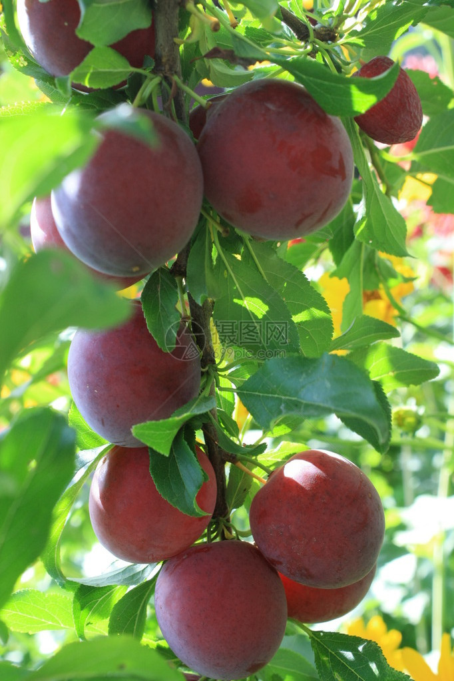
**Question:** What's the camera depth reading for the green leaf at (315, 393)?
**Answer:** 29.8 centimeters.

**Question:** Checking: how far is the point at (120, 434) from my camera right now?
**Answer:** 33.1 centimeters.

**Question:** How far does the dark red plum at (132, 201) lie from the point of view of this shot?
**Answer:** 28.5 centimeters.

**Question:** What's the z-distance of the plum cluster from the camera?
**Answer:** 32.9 centimeters.

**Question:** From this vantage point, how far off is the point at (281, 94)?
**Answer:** 31.0 centimeters.

